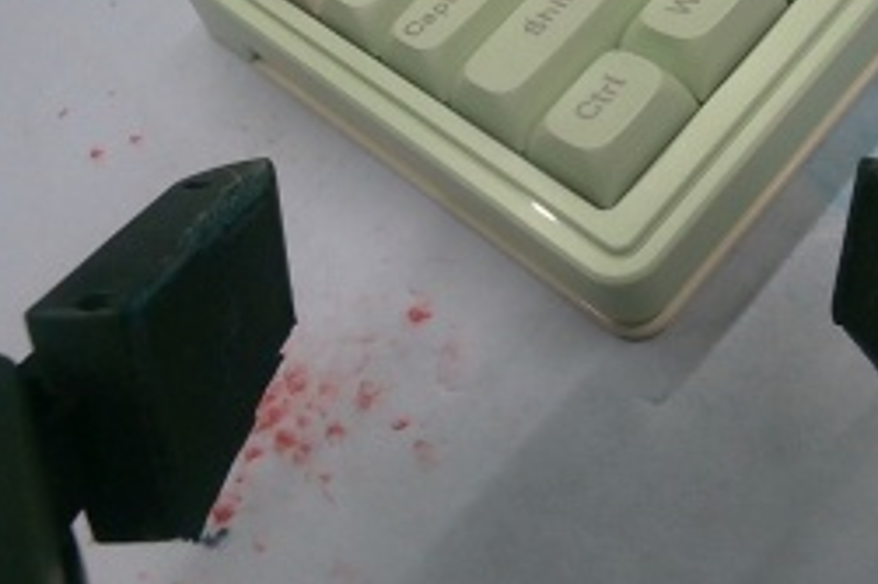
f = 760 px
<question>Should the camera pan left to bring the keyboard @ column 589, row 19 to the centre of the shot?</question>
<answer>no</answer>
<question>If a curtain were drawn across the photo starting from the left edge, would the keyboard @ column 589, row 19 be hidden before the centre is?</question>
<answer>no</answer>
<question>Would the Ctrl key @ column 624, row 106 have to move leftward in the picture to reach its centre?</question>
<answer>yes</answer>
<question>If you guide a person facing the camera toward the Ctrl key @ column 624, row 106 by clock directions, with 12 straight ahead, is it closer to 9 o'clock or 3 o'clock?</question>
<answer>9 o'clock</answer>
